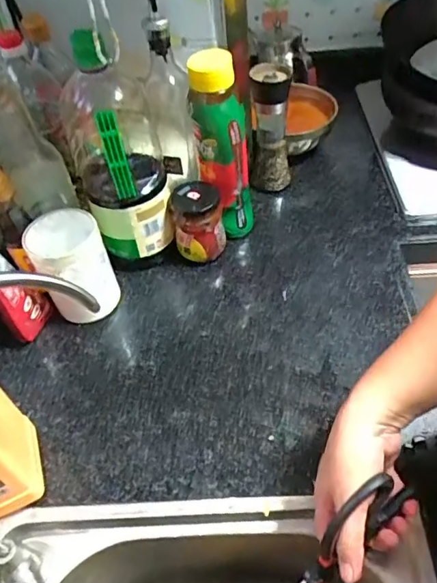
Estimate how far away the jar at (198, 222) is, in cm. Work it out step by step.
Edge pixels: (191, 181), (205, 263)
Actual size ~ 11.4 cm
Size in the image = sqrt((205 - 191)**2 + (263 - 181)**2) = 83 px
Focal length ~ 490 px
Distance from the camera = focal length * actual size / size in the image = 490 * 11.4 / 83 = 67.3 cm
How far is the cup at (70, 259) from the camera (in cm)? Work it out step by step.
Edge pixels: (47, 213), (103, 318)
Actual size ~ 14.9 cm
Size in the image = sqrt((103 - 47)**2 + (318 - 213)**2) = 119 px
Distance from the camera = focal length * actual size / size in the image = 490 * 14.9 / 119 = 61.4 cm
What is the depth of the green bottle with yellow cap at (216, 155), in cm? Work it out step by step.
Edge pixels: (207, 49), (237, 238)
Actual size ~ 25.3 cm
Size in the image = sqrt((237 - 207)**2 + (238 - 49)**2) = 191 px
Distance from the camera = focal length * actual size / size in the image = 490 * 25.3 / 191 = 64.9 cm
